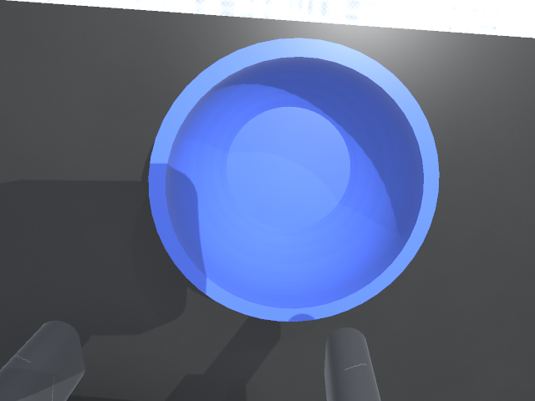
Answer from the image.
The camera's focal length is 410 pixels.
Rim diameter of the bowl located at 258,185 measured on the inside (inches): 2.9
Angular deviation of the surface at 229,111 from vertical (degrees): 36
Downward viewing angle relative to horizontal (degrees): 74
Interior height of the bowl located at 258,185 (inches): 1.3
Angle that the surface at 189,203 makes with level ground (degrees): 69
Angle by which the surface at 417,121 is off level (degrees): 0
